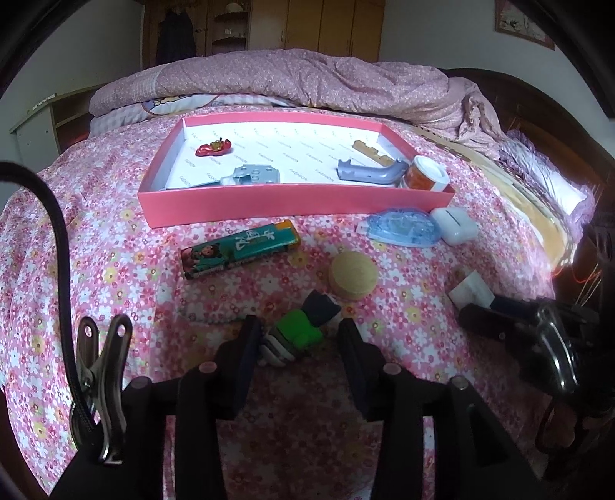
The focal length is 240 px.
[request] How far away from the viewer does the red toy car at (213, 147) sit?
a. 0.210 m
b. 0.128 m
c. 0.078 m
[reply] a
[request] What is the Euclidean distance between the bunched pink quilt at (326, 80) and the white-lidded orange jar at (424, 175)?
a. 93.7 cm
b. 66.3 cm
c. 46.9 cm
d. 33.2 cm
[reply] b
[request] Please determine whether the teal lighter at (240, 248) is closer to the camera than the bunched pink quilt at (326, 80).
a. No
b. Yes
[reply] b
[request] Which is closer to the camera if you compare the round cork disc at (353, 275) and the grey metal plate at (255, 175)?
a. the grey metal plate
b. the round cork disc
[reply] b
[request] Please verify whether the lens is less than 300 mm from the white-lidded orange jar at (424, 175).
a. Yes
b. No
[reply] a
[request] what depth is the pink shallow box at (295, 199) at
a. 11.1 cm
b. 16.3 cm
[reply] b
